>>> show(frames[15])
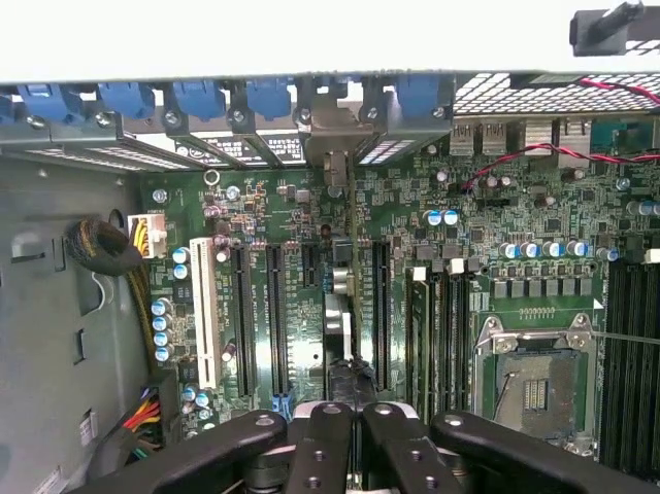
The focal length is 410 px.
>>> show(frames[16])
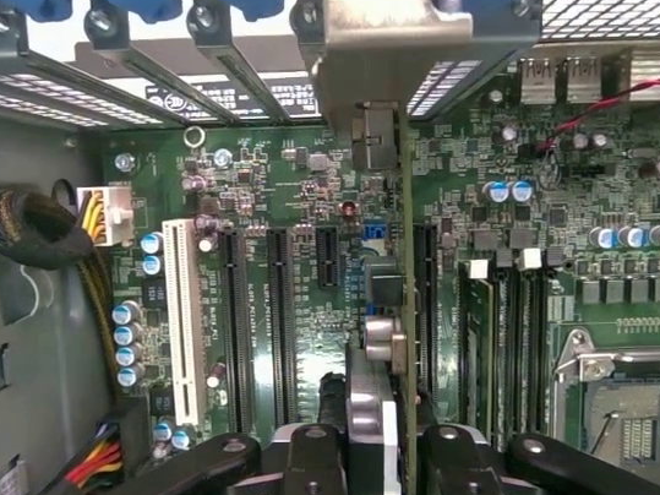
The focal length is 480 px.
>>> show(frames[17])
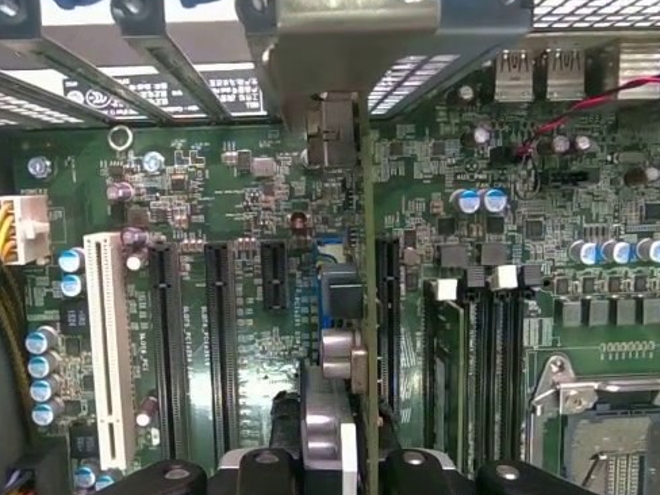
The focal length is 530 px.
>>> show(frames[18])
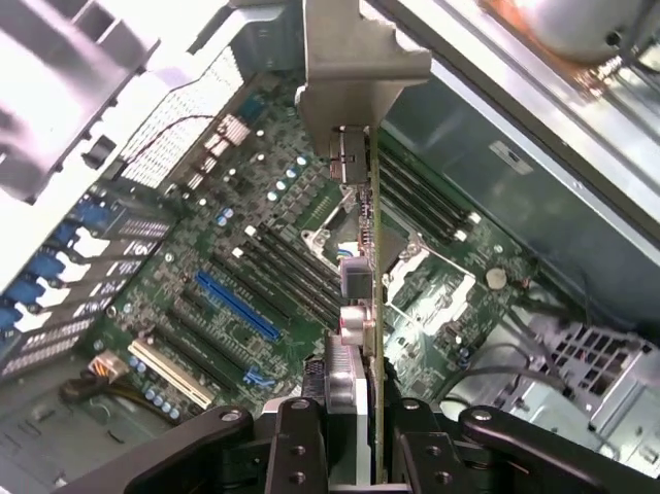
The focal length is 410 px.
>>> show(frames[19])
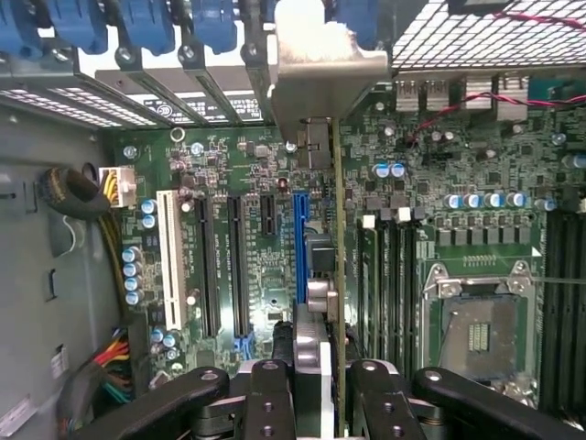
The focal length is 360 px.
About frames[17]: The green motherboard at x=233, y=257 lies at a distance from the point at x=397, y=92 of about 3.5 inches.
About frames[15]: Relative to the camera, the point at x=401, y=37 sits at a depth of 3.2 inches.
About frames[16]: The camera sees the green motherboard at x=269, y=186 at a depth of 8.0 inches.
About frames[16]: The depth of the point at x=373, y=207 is 8.0 inches.
